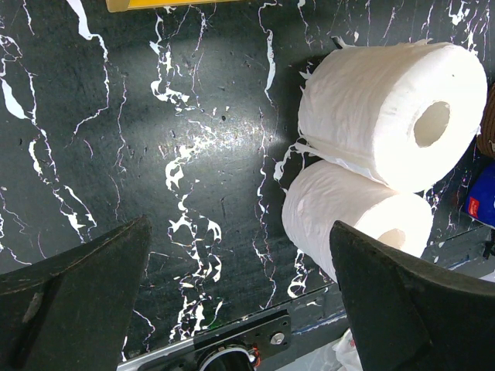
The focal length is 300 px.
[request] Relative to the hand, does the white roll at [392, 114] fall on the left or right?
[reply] It's right for the white roll at [392, 114].
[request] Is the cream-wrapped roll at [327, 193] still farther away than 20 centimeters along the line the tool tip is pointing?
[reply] no
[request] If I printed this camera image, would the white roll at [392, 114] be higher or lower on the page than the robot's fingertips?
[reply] The white roll at [392, 114] is higher in the camera image.
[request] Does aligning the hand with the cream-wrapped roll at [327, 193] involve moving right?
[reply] yes
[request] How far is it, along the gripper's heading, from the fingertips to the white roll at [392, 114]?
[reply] 9.1 centimeters or so.
